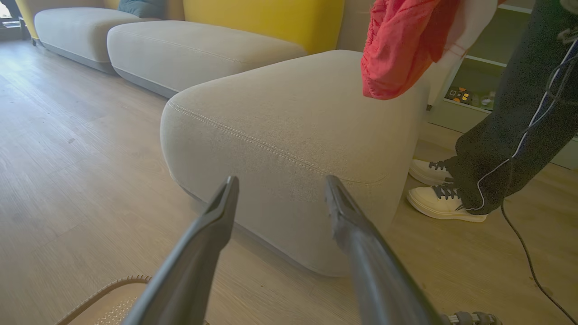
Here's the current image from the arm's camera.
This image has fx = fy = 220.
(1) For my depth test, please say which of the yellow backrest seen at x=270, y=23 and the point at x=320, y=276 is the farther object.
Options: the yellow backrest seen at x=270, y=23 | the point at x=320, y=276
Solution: the yellow backrest seen at x=270, y=23
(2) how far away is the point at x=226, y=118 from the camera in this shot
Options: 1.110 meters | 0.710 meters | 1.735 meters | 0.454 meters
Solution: 0.454 meters
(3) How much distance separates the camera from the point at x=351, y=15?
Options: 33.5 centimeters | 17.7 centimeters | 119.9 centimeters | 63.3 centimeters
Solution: 119.9 centimeters
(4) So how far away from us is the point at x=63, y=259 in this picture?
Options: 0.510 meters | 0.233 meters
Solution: 0.510 meters
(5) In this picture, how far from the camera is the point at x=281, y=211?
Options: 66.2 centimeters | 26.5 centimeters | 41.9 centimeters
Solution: 41.9 centimeters
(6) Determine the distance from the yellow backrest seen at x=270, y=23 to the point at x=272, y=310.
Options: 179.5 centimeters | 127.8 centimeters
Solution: 127.8 centimeters
